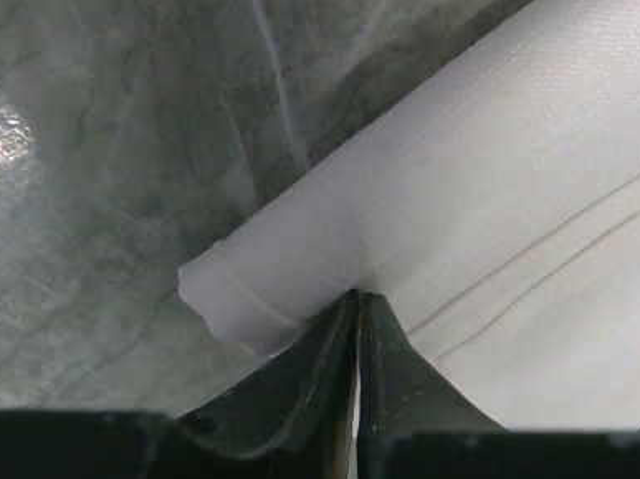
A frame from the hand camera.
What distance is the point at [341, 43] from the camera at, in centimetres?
11.8 centimetres
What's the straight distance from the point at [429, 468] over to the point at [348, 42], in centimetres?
9.8 centimetres
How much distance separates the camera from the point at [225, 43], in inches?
4.4 inches
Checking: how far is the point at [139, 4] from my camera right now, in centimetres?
10.4 centimetres
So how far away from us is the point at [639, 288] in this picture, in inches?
6.9 inches
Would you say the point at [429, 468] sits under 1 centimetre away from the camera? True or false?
false
